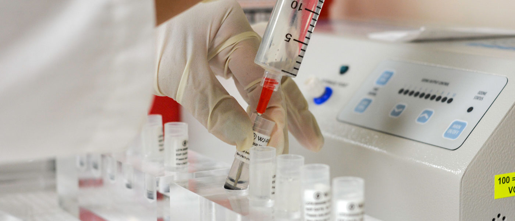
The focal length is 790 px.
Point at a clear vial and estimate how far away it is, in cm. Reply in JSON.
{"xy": [244, 156], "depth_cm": 46.9}
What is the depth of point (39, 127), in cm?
34.3
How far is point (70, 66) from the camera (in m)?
0.34
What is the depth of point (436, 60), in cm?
53.1
